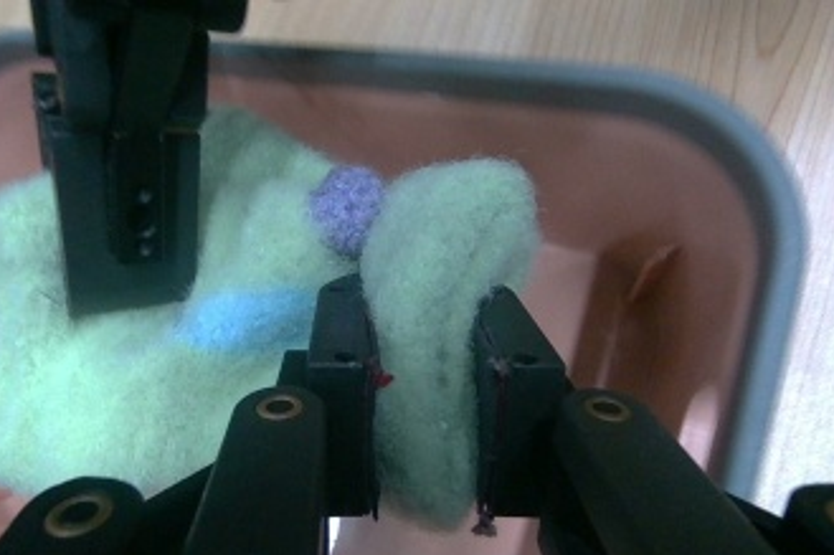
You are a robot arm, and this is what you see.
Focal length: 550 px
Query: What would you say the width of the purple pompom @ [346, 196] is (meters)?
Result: 0.012 meters
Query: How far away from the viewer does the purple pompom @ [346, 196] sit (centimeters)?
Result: 10.2 centimeters
